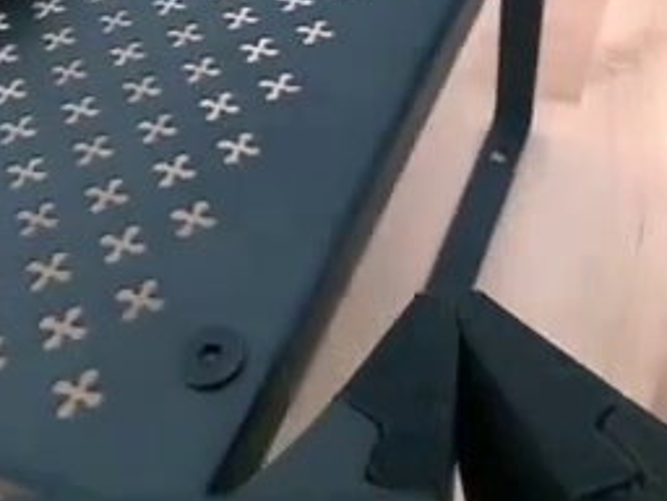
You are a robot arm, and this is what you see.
What is the direct line distance between the surface at (181,32) and the surface at (48,343)? Reply in plain English.
=> The direct distance between the surface at (181,32) and the surface at (48,343) works out to 7.0 centimetres.
For my depth test, please say which of the surface at (181,32) and the surface at (326,450) is the farther object. Reply in plain English.
=> Between the surface at (181,32) and the surface at (326,450), the more distant from the lens is the surface at (181,32).
Estimate the true distance between the surface at (87,267) and the surface at (540,450). Reply in plain English.
=> As the crow flies, the surface at (87,267) to the surface at (540,450) is 8.5 centimetres.
For my depth test, please say which of the surface at (540,450) and the surface at (48,343) is the farther object. Reply in plain English.
=> Of the surface at (540,450) and the surface at (48,343), the more remote from the camera is the surface at (48,343).
From where this photo was taken, how far away is the surface at (87,267)? Reply in plain English.
=> In camera coordinates, the surface at (87,267) has a depth of 13.1 centimetres.
What is the Euclidean distance between the surface at (71,45) and the surface at (597,223)? Reply in plain English.
=> In the real scene, the surface at (71,45) and the surface at (597,223) are separated by 19.8 centimetres, point to point.
What is the depth value of the surface at (71,45)? Reply in plain English.
=> From the viewpoint of this photo, the surface at (71,45) is 16.5 centimetres away.
Find the depth of the surface at (597,223). Reply in plain English.
=> In this image, the depth of the surface at (597,223) is roughly 29.6 centimetres.
